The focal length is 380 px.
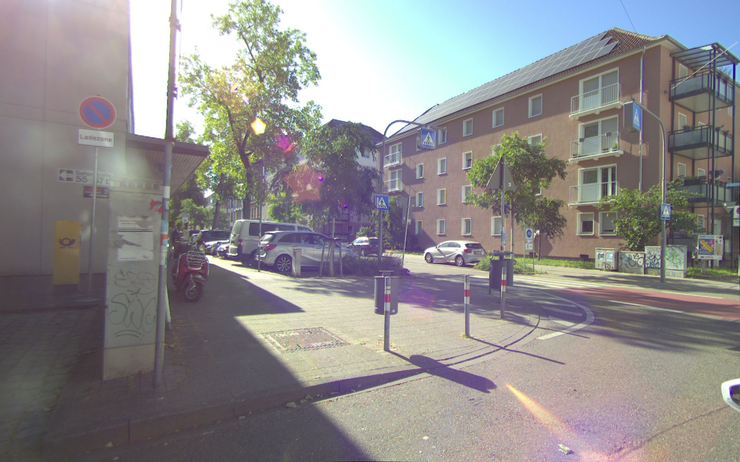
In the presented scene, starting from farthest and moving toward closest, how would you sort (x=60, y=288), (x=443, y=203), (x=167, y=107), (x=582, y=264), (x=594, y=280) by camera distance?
1. (x=443, y=203)
2. (x=582, y=264)
3. (x=594, y=280)
4. (x=60, y=288)
5. (x=167, y=107)

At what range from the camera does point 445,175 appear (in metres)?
35.3

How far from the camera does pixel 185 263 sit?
733cm

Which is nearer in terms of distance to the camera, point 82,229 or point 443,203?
point 82,229

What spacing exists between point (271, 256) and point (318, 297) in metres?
6.48

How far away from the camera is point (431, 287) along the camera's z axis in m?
10.2

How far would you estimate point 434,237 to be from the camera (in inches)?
1435

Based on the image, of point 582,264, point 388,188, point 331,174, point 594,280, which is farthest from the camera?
point 388,188

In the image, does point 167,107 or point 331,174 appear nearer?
point 167,107

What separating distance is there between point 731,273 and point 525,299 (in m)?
16.1

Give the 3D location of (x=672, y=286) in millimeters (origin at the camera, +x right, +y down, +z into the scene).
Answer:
(10431, 1762, 13211)

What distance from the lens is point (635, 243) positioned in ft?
65.0

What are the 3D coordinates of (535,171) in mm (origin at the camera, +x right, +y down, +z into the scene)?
(7855, -2898, 18269)

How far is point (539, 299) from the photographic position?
877cm

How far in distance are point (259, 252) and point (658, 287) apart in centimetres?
1378

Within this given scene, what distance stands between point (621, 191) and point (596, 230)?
5179 mm

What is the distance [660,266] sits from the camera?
17542 mm

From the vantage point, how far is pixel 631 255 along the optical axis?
60.9 feet

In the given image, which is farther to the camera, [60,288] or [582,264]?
[582,264]

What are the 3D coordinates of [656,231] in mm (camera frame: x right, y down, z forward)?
(15862, -108, 21172)

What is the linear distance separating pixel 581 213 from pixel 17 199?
27102 mm

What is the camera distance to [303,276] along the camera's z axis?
11452 millimetres

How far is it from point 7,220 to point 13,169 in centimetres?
115
